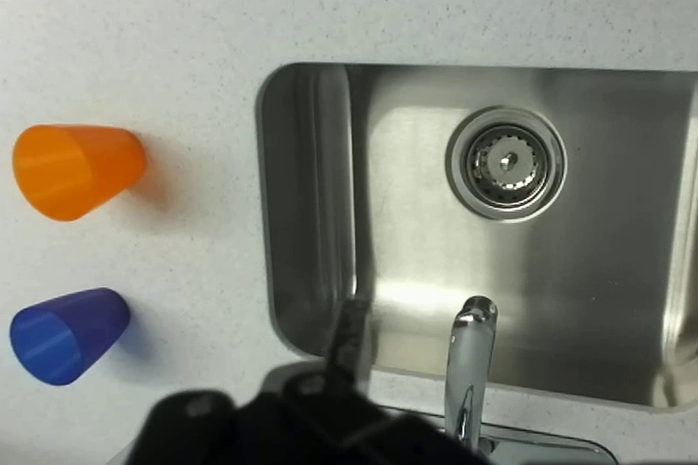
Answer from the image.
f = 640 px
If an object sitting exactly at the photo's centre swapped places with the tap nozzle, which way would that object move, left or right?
right
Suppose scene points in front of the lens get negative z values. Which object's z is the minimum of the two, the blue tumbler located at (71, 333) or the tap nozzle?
the blue tumbler
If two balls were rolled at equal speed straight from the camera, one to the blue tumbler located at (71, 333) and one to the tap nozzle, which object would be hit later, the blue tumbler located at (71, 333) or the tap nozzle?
the blue tumbler
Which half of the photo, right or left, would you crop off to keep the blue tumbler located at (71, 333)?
right
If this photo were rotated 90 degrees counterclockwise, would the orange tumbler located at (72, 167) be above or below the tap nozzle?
below
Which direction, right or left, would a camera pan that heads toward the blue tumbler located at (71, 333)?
left
